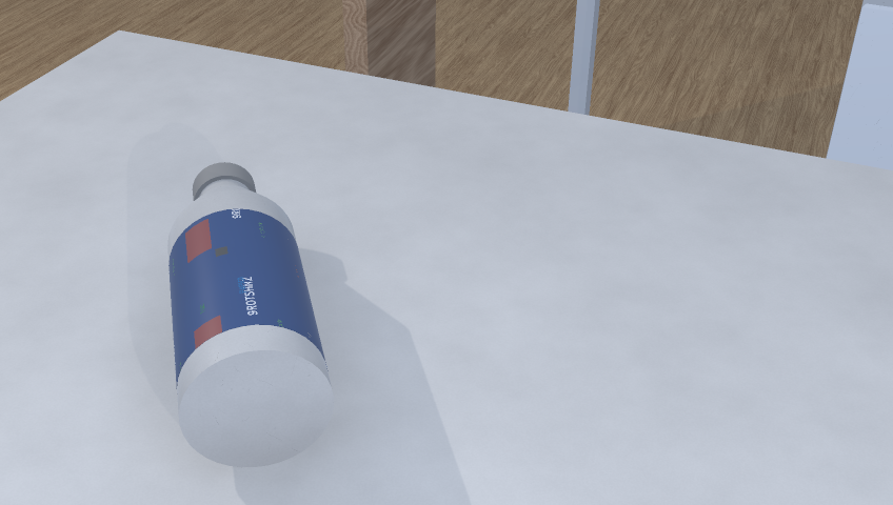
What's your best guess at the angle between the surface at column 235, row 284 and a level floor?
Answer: 4°
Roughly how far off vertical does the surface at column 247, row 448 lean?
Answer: 0°
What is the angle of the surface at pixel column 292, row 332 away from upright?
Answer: 56°
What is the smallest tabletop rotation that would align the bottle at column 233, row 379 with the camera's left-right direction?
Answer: 76°
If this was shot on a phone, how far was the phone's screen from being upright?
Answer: 34°
